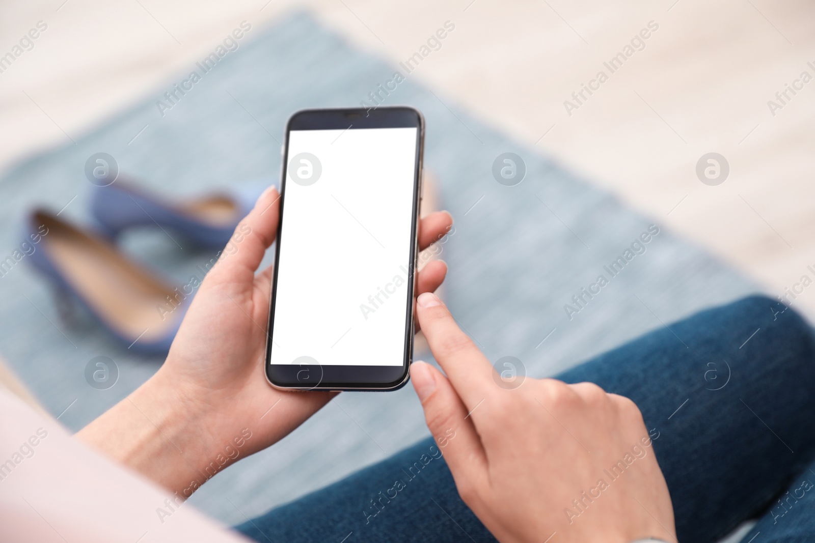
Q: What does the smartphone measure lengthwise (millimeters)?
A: I make the smartphone about 138 mm.
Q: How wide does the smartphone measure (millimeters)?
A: About 69 mm.
